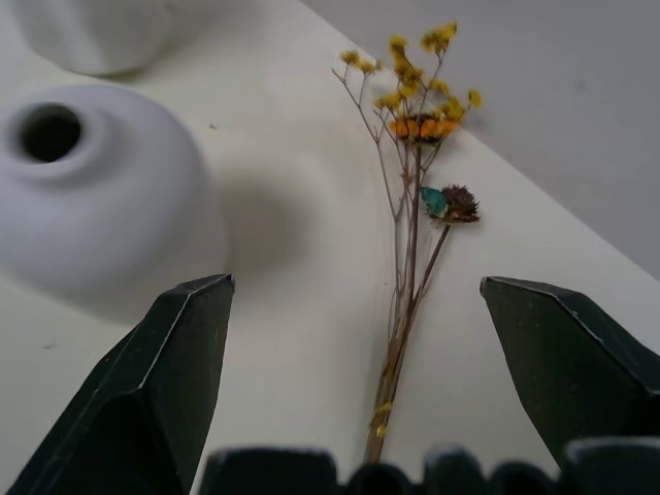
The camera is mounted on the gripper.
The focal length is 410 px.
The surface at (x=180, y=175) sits 5.1 in from the camera.
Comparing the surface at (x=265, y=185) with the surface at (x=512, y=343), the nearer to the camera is the surface at (x=512, y=343).
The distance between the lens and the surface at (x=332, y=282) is 8.6 in.
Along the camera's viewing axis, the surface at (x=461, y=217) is 9.3 in out.
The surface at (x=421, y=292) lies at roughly 8.8 in from the camera.
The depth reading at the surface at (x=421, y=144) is 9.7 in.
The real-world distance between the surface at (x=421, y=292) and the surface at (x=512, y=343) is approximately 5.3 in.
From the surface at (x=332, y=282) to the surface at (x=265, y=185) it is 2.6 in.
